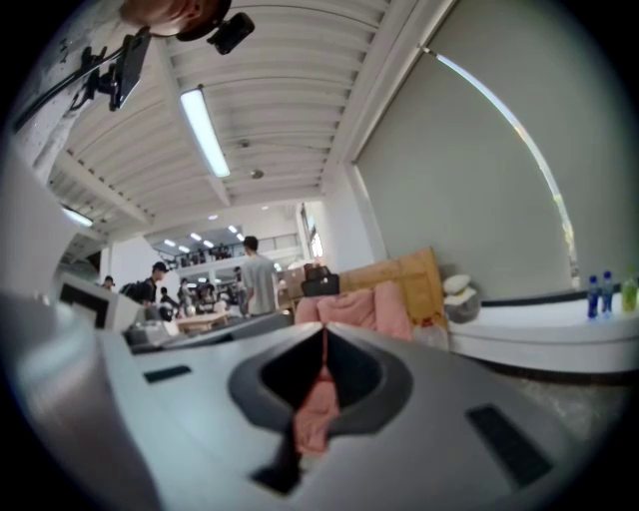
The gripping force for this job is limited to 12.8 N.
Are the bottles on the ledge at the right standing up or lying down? Standing upright
Could you check which is nearer to the camera, the spot at x=351, y=303 or point x=368, y=349? Point x=368, y=349.
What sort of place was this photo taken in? It's a large indoor hall or workshop with a white ribbed ceiling and people in the background.
In this picture, how far from the camera is point x=290, y=224? 4.46m.
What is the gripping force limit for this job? 12.8 N
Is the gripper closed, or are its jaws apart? I can't tell for sure from this view whether the gripper is open or closed.
